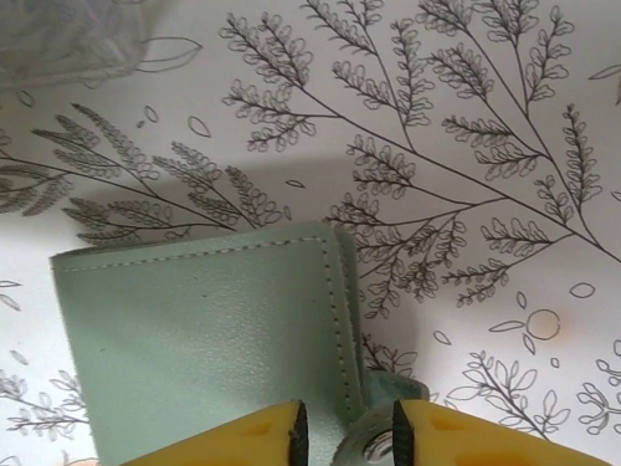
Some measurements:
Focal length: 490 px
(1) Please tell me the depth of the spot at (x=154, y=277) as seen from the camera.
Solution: Approx. 11.0 centimetres.
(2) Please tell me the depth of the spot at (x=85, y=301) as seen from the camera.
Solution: Approx. 11.6 centimetres.
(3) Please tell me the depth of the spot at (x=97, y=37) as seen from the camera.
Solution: Approx. 12.9 centimetres.
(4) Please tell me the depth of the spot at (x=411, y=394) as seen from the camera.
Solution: Approx. 12.6 centimetres.
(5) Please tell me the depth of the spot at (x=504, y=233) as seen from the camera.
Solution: Approx. 12.5 centimetres.
